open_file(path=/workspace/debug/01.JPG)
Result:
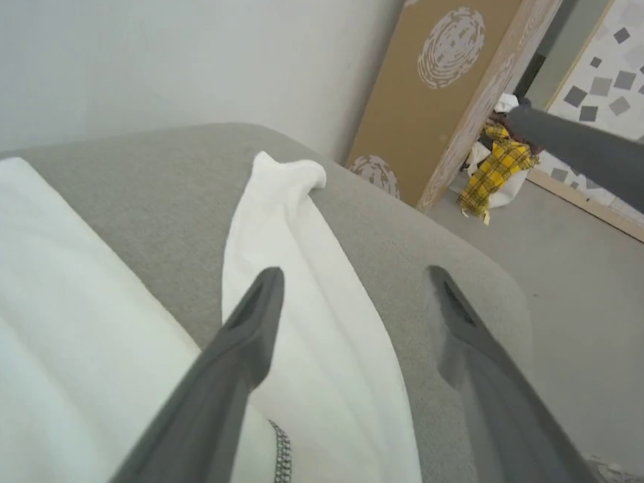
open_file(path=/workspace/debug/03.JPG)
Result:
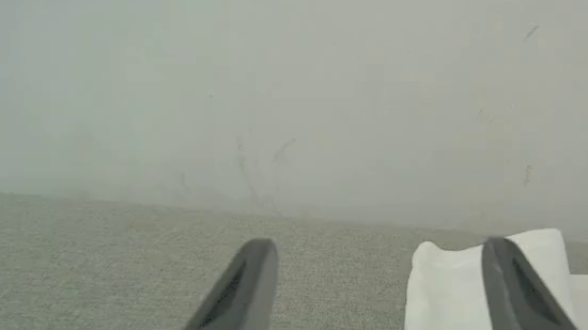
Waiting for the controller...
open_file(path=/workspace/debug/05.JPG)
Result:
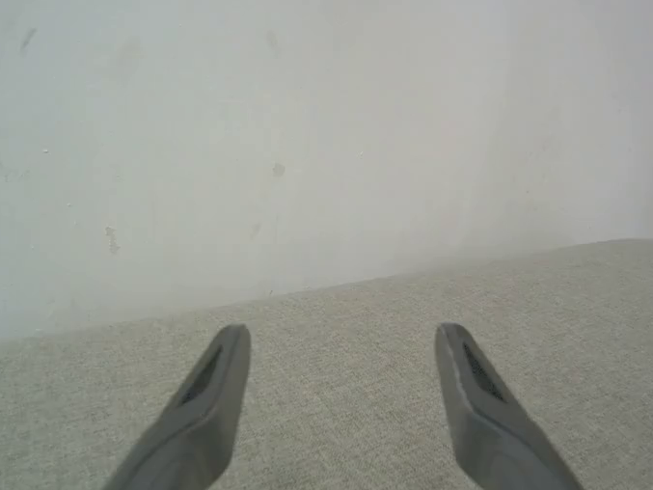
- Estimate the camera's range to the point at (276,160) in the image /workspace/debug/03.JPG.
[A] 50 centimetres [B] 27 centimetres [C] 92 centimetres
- [A]
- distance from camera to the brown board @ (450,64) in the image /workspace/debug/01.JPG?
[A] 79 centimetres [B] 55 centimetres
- [A]
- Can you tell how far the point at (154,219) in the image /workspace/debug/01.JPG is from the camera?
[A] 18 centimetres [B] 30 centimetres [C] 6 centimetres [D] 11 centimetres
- [B]
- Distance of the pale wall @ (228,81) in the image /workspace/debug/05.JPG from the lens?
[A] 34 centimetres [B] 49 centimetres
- [A]
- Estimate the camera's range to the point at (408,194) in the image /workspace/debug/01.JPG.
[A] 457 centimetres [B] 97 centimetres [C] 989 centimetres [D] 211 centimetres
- [B]
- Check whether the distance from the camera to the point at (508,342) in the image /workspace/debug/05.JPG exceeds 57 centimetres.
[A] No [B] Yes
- [A]
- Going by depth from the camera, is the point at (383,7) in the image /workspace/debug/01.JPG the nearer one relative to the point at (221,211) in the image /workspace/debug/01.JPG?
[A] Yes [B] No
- [B]
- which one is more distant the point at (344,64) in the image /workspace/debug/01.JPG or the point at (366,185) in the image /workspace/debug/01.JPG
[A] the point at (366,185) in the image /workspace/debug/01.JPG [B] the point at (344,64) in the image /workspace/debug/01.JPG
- [B]
